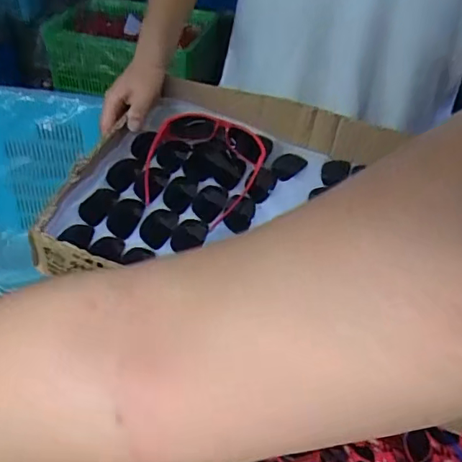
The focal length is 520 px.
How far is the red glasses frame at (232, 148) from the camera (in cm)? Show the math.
Edge pixels: (149, 148), (252, 187)
Actual span ≈ 12.6 cm
Span in pixels = √((252 − 149)² + (187 − 148)²) = 110 px
Distance = focal length × actual span / span in pixels = 520 × 12.6 / 110 = 59.6 cm
